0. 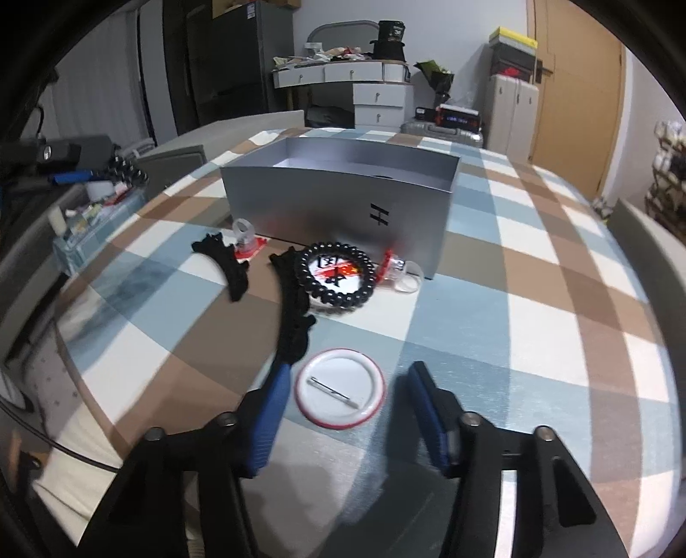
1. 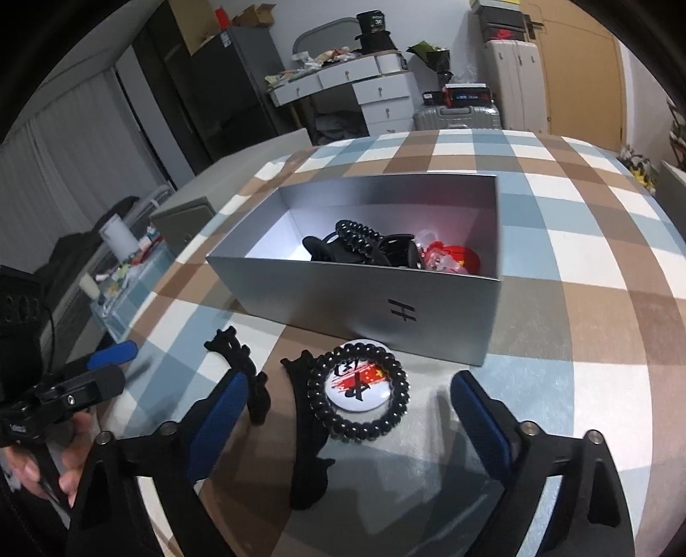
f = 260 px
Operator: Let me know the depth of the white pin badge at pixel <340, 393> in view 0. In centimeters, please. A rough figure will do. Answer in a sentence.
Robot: In camera coordinates, the white pin badge at pixel <340, 393> in view 0 has a depth of 12 cm.
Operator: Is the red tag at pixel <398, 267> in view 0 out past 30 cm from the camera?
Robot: No
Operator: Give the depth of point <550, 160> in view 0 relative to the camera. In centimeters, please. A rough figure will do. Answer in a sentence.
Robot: By my estimate, point <550, 160> in view 0 is 145 cm from the camera.
